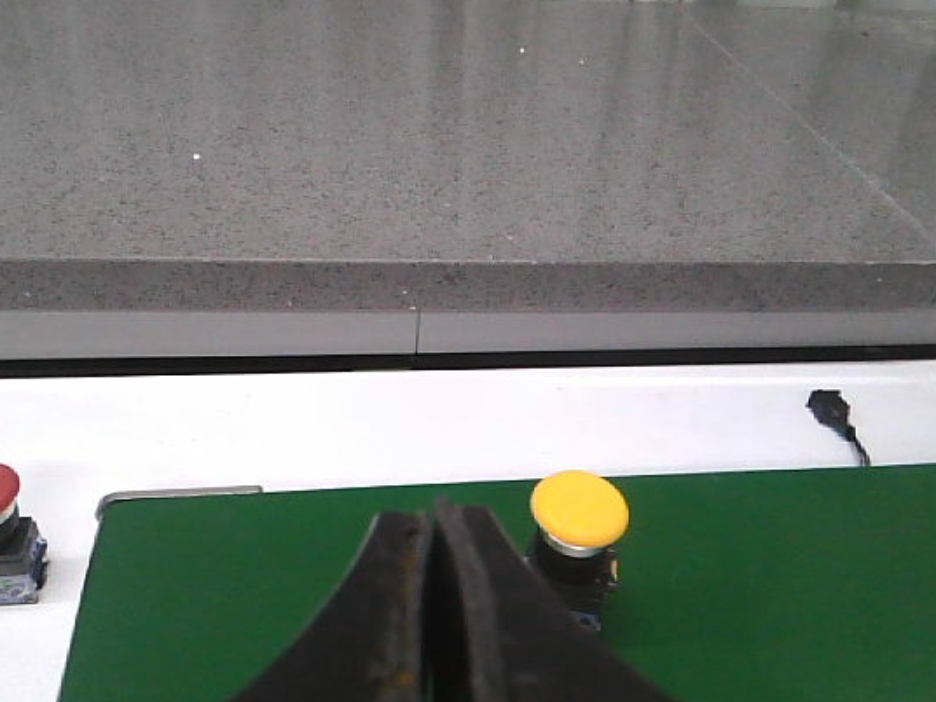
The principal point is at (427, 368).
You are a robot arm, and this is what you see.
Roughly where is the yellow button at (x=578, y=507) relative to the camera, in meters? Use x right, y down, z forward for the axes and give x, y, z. (0.062, 0.057, 0.350)
